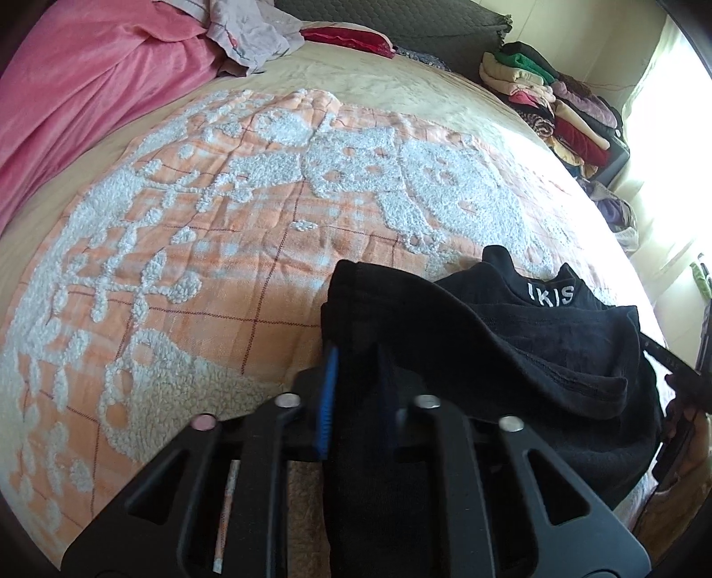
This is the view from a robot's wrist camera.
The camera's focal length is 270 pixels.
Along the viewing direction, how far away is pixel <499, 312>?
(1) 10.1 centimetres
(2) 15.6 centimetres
2
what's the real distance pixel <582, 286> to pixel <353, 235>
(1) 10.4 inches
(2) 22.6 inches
1
